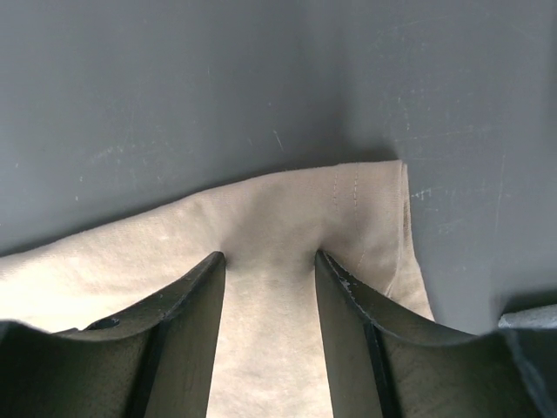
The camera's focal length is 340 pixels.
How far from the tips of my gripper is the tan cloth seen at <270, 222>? About 16 mm.
